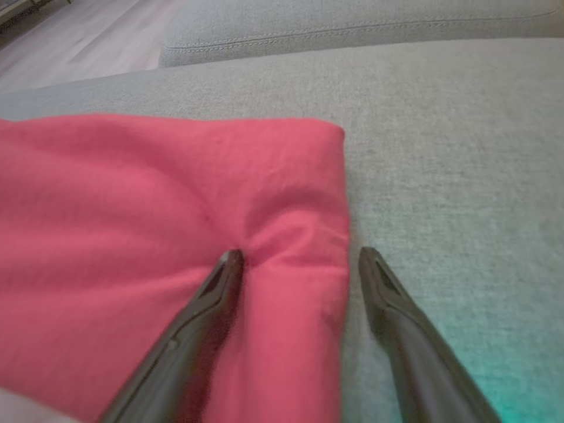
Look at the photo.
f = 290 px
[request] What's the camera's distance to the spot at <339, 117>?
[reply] Around 6.0 inches
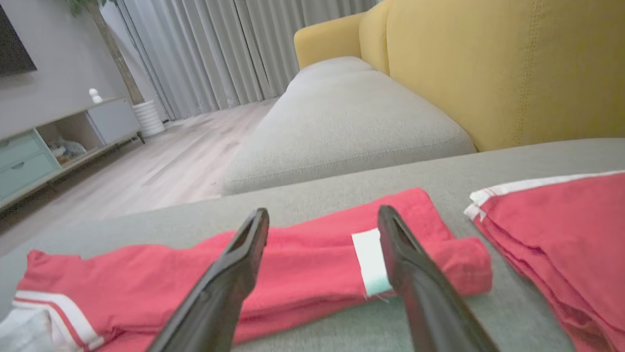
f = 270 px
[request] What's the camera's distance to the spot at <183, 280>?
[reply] Around 8.4 inches
